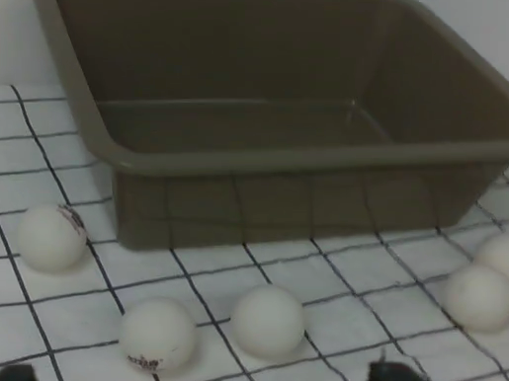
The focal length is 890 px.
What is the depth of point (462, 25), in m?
0.78
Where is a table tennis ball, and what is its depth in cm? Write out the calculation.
Pixel: (47, 234)
Opposite edges: (15, 239), (86, 239)
Size in the image = 86 - 15 = 71 px
True size ≈ 4.1 cm
Depth = focal length * true size / size in the image = 890 * 4.1 / 71 = 51.4 cm
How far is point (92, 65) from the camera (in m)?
0.65
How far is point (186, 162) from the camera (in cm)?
46.7
